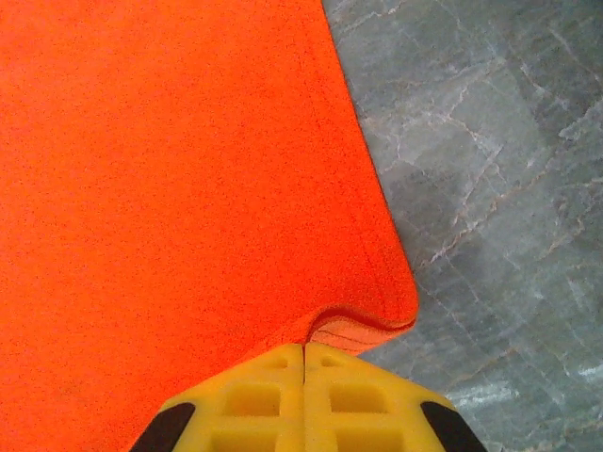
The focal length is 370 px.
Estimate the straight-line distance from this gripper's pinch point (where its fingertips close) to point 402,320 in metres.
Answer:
0.074

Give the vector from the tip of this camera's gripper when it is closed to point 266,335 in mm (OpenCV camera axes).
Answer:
(-19, 18, 81)

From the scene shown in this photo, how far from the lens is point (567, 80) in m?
0.137

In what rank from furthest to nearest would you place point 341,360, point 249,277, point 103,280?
point 103,280, point 249,277, point 341,360

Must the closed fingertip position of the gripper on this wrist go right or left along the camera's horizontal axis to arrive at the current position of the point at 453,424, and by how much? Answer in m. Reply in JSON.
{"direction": "right", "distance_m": 0.023}

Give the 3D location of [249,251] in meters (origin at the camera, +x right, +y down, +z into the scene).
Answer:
(-0.027, 0.014, 0.177)

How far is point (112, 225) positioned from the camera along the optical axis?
0.199 metres

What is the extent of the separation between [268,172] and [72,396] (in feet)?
0.557

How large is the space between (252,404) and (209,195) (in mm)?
127

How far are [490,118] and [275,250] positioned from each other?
107mm

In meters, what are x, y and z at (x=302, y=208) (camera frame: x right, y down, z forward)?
(-0.001, -0.007, 0.169)

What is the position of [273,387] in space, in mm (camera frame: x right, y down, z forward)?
(-6, 32, 70)

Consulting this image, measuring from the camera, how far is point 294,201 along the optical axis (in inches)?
6.71

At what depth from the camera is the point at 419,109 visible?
0.504 feet

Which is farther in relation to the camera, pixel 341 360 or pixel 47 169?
pixel 47 169

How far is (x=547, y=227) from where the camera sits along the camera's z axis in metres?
0.142

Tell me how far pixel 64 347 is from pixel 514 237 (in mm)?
238

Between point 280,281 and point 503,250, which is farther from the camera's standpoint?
point 280,281

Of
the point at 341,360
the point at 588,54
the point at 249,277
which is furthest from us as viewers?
the point at 249,277

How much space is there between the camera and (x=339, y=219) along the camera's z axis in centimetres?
16.5

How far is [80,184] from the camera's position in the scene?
20.5 cm

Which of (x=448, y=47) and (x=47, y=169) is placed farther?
(x=47, y=169)

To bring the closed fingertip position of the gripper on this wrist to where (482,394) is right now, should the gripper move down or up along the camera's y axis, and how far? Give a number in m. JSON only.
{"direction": "down", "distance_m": 0.037}

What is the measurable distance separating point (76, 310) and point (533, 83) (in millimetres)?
248

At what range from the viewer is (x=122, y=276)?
197 millimetres

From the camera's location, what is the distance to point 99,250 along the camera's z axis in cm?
20.1

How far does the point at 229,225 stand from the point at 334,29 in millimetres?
102
